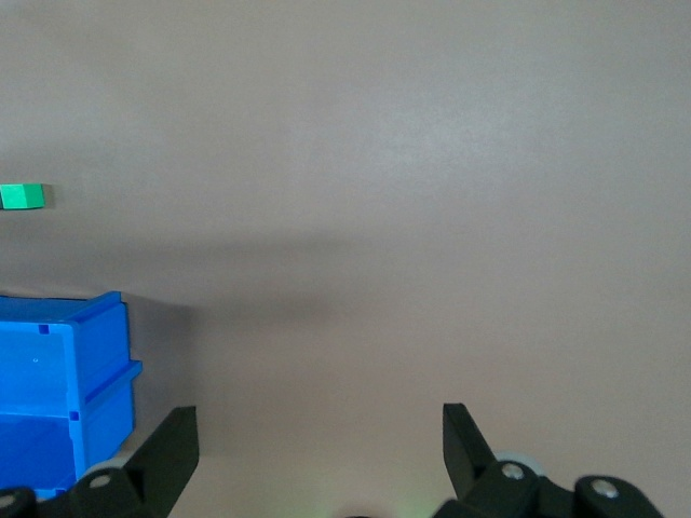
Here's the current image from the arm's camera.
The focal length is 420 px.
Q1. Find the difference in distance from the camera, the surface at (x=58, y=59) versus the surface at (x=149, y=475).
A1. 47.8 centimetres

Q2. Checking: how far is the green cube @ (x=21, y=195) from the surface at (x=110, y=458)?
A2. 43.4 centimetres

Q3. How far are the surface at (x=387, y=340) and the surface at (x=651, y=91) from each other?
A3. 50.0 centimetres

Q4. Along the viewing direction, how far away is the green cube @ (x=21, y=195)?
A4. 60.0 centimetres

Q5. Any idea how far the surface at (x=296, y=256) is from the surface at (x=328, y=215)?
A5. 7.9 centimetres

